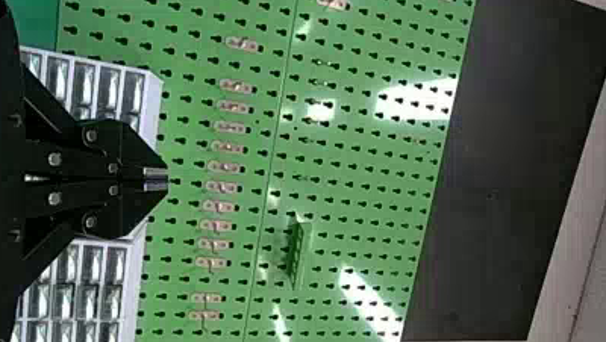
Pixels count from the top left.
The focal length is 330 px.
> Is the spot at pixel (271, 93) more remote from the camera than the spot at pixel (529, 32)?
No.
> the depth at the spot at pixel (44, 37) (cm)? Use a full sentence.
The spot at pixel (44, 37) has a depth from the camera of 64.4 centimetres.
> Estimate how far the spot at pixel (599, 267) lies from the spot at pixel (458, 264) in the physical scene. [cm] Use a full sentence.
The straight-line distance between the spot at pixel (458, 264) and the spot at pixel (599, 267) is 64.4 centimetres.
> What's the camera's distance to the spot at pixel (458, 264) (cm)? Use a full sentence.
The camera sees the spot at pixel (458, 264) at a depth of 112.8 centimetres.
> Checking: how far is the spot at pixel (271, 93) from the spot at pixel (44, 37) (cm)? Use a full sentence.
The 3D distance between the spot at pixel (271, 93) and the spot at pixel (44, 37) comes to 48.0 centimetres.
